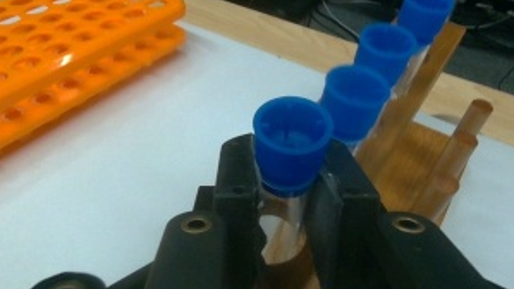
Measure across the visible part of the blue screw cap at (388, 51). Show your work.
Actual size: about 1.4 cm
Edge pixels: (361, 34), (407, 63)
Size in the image = sqrt((407 - 361)^2 + (63 - 34)^2) = 54 px
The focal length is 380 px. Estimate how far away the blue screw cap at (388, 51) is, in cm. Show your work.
Depth = focal length * actual size / size in the image = 380 * 1.4 / 54 = 9.9 cm
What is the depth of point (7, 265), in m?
0.193
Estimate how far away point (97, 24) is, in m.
0.276
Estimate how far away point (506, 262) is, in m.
0.194
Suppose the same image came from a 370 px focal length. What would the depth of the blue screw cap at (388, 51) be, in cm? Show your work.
Depth = focal length * actual size / size in the image = 370 * 1.4 / 54 = 9.6 cm
